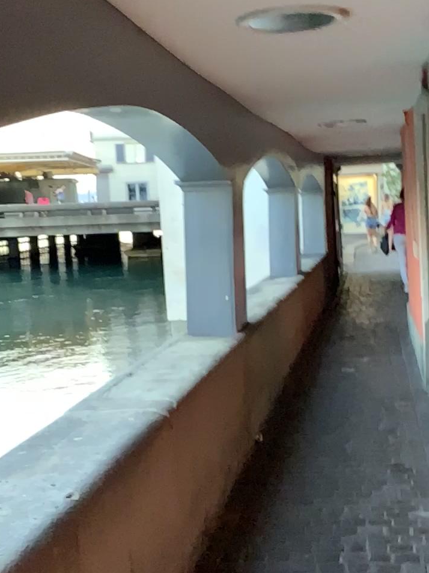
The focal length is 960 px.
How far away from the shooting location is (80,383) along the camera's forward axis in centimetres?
399

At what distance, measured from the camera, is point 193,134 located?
4.38m

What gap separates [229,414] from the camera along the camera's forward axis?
14.9 feet

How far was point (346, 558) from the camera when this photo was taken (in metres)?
3.66

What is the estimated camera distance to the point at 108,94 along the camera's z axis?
2.92 meters

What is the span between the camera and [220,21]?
3.30 m

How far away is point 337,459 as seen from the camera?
4947 mm

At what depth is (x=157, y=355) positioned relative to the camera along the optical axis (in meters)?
4.50

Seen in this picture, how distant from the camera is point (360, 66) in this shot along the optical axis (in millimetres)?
4416
